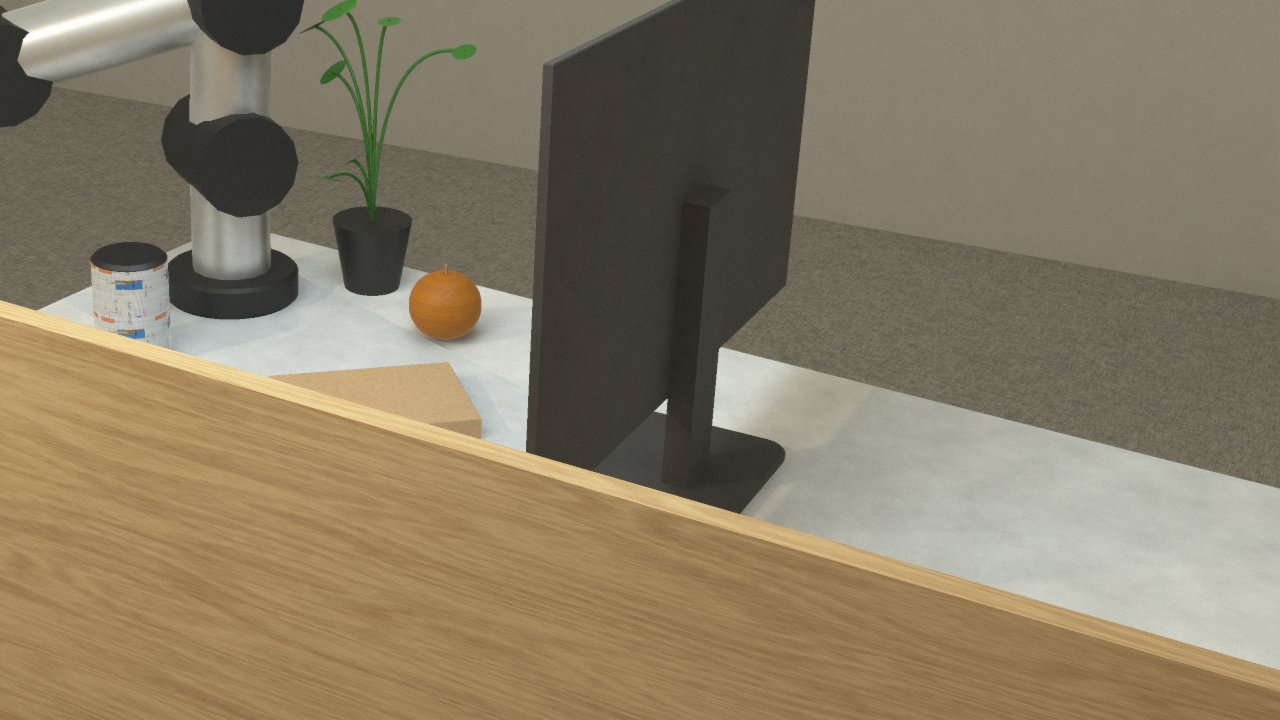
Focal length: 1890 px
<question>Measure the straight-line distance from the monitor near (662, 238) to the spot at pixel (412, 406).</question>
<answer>0.35 m</answer>
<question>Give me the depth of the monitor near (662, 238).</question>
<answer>1.59 m</answer>
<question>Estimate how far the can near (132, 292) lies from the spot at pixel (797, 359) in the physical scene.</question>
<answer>2.37 m</answer>
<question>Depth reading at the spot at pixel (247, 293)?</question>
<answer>2.01 m</answer>
